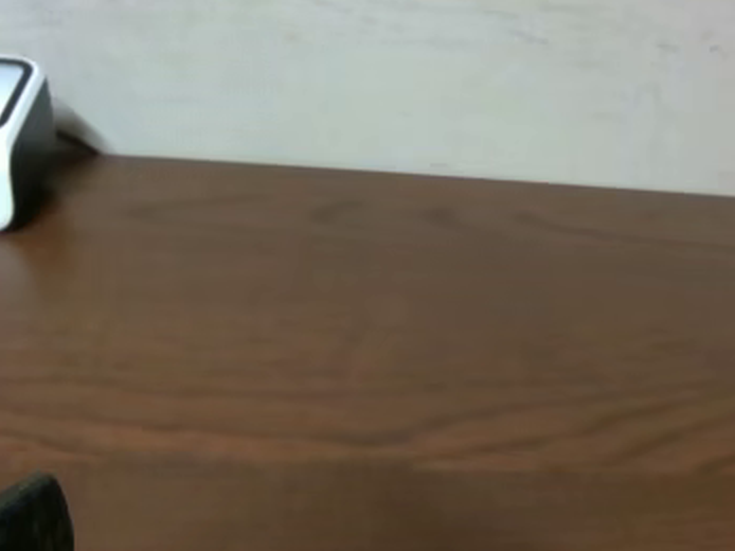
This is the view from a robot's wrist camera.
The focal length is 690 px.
The direct distance between the pale wall at (x=475, y=37) and the surface at (x=227, y=390) works out to 14.1 inches.
The direct distance between the surface at (x=60, y=471) and the surface at (x=329, y=157) works out to 14.5 inches.
The direct distance between the surface at (x=560, y=346) and the surface at (x=572, y=454) works out to 3.5 inches.
The direct distance between the surface at (x=217, y=132) and the surface at (x=373, y=276) works out to 8.7 inches.
The depth of the pale wall at (x=475, y=37) is 21.7 inches.
Looking at the surface at (x=572, y=454) and the surface at (x=373, y=276), the camera sits closer to the surface at (x=572, y=454).
From the viewpoint of this photo, the surface at (x=227, y=390) is 13.7 inches away.
From where the picture was taken, the surface at (x=329, y=157) is about 23.7 inches away.
